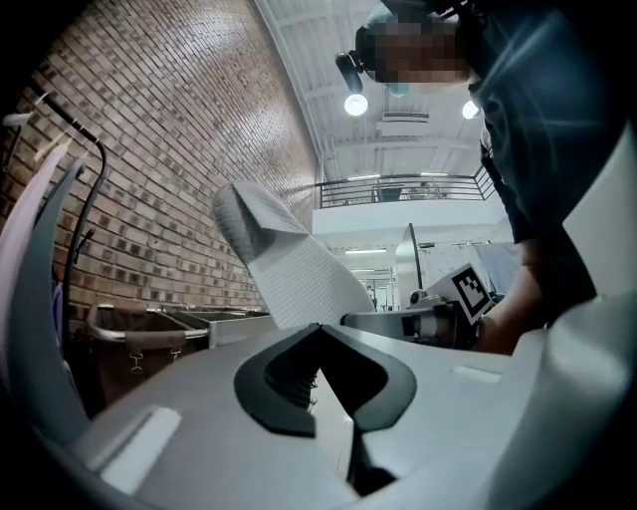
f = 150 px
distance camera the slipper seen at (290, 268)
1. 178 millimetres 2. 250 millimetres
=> 1
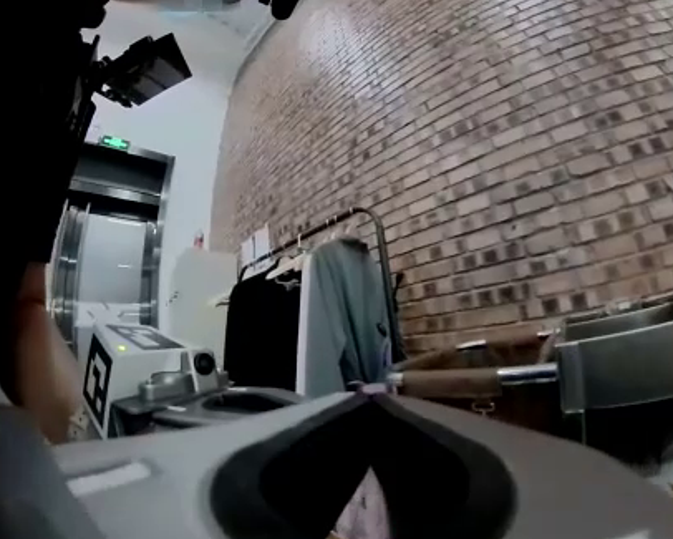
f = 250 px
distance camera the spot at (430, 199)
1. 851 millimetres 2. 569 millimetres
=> 1
